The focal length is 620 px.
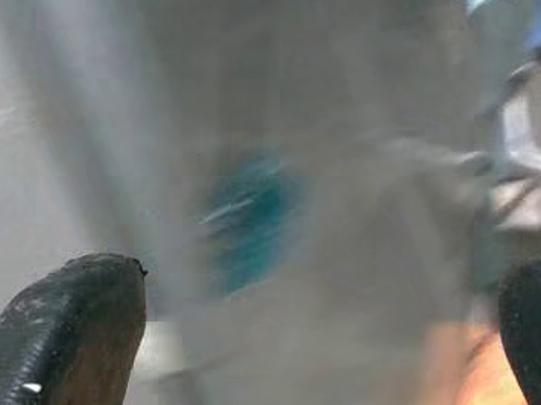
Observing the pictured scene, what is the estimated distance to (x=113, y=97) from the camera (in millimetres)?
234

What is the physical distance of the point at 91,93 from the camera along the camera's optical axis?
0.756 feet

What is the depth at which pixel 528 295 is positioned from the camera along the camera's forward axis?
93mm

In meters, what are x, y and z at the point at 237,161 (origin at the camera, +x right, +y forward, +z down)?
(-0.016, 0.297, -0.019)

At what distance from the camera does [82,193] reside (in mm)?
250

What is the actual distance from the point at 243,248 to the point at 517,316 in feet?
0.718

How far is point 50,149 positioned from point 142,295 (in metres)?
0.159

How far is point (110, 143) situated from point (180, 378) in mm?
120

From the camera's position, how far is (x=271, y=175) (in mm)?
321

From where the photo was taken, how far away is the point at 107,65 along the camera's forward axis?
23.0cm

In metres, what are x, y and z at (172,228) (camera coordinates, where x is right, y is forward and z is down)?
(-0.042, 0.265, 0.011)

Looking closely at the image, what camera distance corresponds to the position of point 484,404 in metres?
0.773

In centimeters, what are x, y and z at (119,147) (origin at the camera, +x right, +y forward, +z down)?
(-5.8, 24.2, -2.1)

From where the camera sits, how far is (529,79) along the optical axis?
3.359 ft

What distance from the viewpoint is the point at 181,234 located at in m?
0.271
